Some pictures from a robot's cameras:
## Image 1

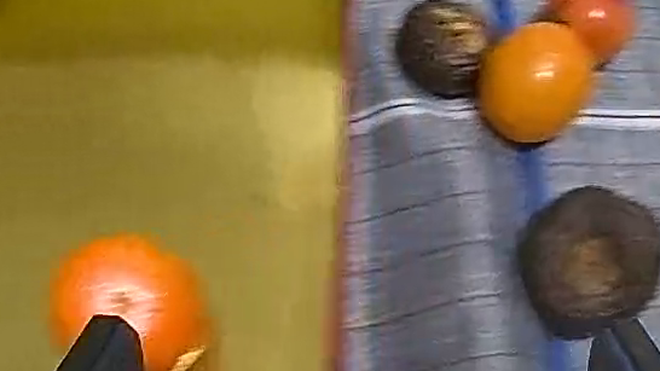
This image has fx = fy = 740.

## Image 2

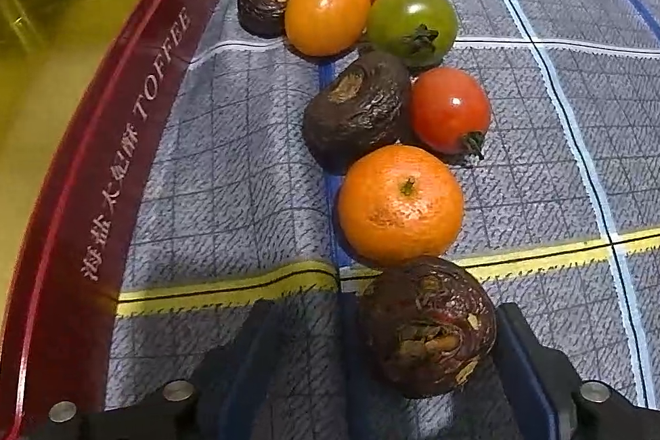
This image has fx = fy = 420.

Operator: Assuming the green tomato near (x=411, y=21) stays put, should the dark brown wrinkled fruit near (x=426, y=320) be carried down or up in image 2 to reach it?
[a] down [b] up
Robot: b
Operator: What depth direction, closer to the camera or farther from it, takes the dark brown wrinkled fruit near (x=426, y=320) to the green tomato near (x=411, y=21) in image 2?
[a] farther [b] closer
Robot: a
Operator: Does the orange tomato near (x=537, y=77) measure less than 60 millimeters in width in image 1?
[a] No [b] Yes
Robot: b
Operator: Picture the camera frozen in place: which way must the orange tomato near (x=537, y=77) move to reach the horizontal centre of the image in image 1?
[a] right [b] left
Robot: b
